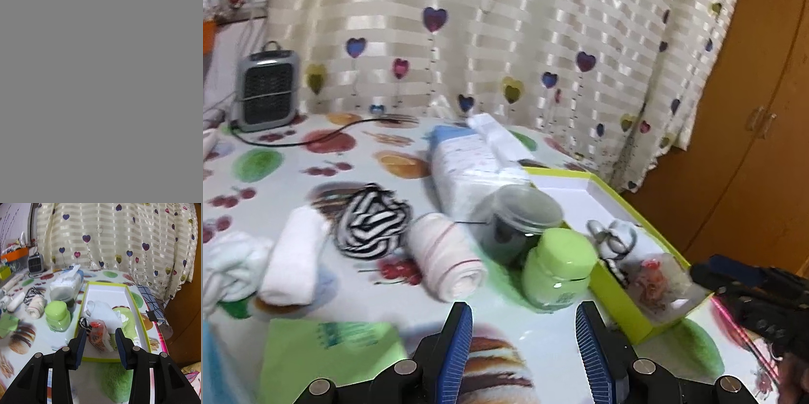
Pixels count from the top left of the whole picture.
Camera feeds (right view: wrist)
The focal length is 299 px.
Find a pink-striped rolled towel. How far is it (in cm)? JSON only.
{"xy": [445, 264], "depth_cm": 21.5}
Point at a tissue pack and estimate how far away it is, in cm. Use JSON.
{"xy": [470, 167], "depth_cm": 29.4}
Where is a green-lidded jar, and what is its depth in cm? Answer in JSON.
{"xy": [558, 267], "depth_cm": 23.4}
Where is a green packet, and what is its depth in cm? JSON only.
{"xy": [324, 350], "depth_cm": 15.6}
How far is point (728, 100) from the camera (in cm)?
80.3
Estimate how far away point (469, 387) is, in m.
0.18
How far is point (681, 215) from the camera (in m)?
1.03
